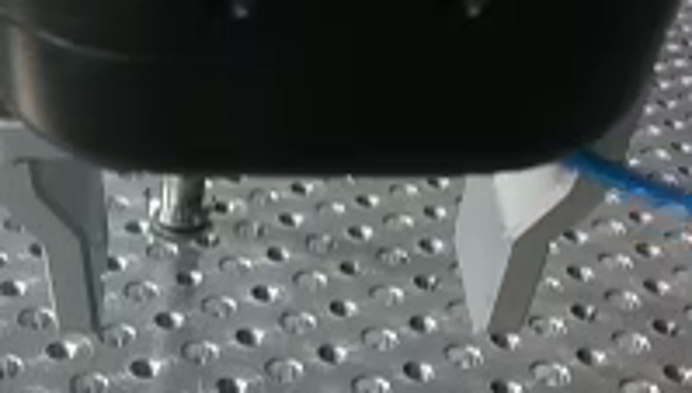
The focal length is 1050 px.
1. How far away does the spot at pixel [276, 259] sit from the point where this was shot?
Looks like 285 millimetres.
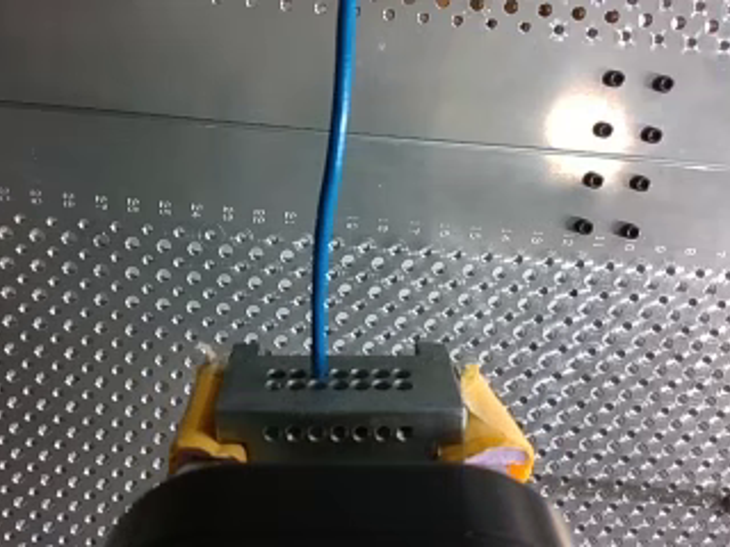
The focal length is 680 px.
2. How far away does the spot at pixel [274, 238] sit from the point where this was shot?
Looks like 443 millimetres.
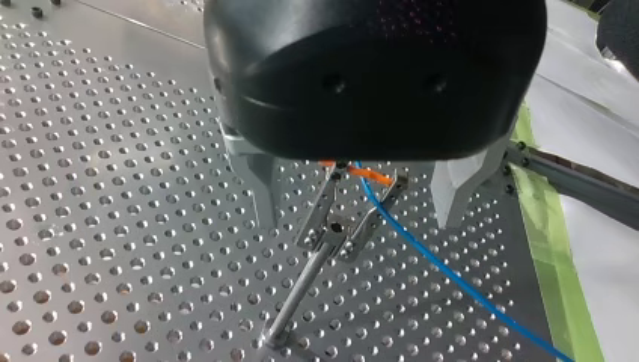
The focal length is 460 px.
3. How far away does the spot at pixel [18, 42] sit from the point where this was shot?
Looks like 397 millimetres.
